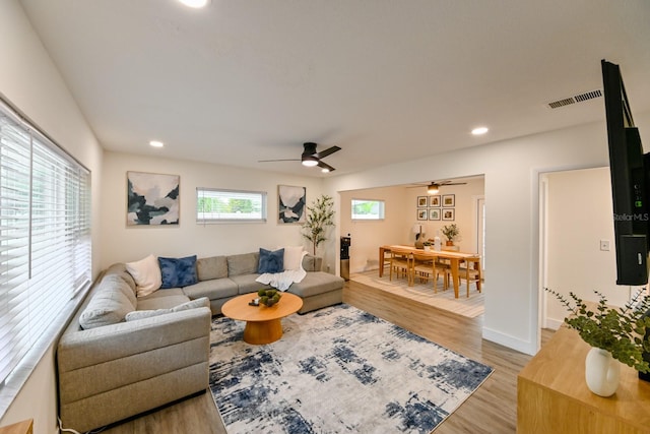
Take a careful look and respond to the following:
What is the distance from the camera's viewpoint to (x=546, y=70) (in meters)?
1.55

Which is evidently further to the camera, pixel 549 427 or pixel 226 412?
pixel 226 412

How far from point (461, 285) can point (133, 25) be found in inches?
247

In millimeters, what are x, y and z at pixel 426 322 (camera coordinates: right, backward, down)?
(1433, -3584, 1498)

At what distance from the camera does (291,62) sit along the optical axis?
1.52 metres

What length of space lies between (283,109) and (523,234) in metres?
2.91

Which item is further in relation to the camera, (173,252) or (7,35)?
(173,252)

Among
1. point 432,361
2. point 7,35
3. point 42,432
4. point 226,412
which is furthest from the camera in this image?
point 432,361

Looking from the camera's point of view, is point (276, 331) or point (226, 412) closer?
point (226, 412)

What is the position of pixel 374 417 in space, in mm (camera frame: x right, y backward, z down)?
(373, -1915, 1516)

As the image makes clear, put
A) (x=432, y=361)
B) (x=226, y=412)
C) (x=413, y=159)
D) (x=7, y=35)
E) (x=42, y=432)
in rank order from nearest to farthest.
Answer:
(x=7, y=35) → (x=42, y=432) → (x=226, y=412) → (x=432, y=361) → (x=413, y=159)

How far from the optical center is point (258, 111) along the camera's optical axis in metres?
2.22

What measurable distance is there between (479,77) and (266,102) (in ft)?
5.03

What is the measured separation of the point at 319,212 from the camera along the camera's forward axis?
584cm

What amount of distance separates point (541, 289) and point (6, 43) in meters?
4.43

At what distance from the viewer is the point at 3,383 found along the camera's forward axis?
3.43ft

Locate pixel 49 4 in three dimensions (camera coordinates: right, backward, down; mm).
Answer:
(-1211, -1110, -932)

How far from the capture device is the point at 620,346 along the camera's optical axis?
3.28ft

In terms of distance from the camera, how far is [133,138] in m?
3.06

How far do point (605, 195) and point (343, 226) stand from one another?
14.7 feet

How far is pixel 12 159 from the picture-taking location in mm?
1229

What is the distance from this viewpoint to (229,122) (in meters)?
2.50

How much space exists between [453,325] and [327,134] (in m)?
3.06
